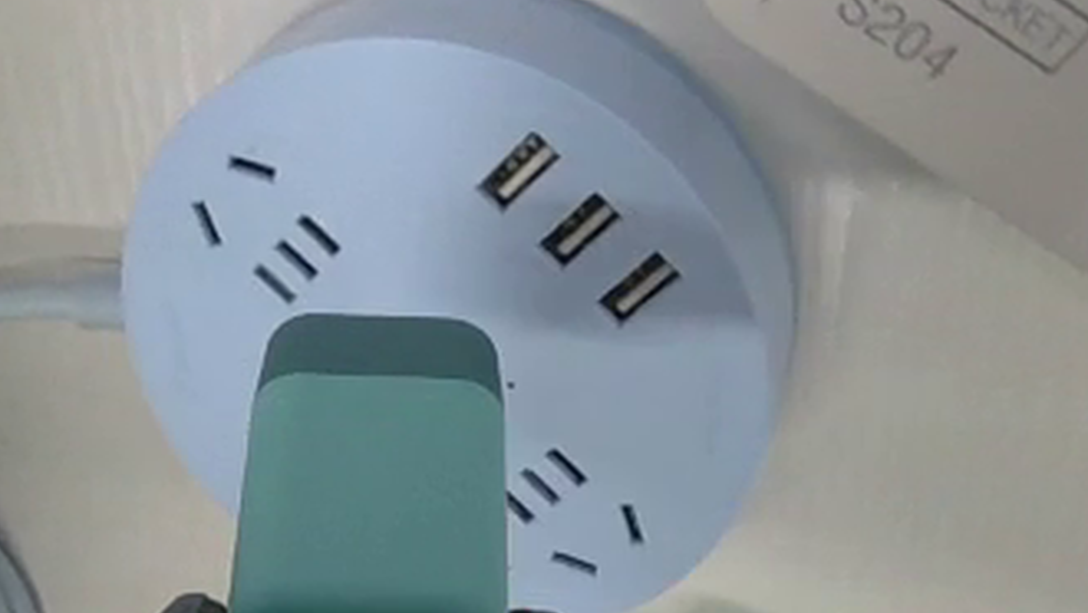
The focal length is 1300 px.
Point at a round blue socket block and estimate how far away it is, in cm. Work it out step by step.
Location: (483, 153)
Endpoints: (153, 167), (783, 384)
Size in pixels = √((783 - 153)² + (384 - 167)²) = 666 px
Physical size ≈ 10.0 cm
Distance = focal length × physical size / size in pixels = 1300 × 10.0 / 666 = 19.5 cm
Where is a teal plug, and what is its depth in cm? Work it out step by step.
Location: (374, 522)
Endpoints: (232, 583), (506, 583)
Size in pixels = 506 - 232 = 274 px
Physical size ≈ 2.5 cm
Distance = focal length × physical size / size in pixels = 1300 × 2.5 / 274 = 11.9 cm
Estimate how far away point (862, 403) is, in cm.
21.1
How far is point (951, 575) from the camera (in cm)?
22.3
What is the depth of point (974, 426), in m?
0.21
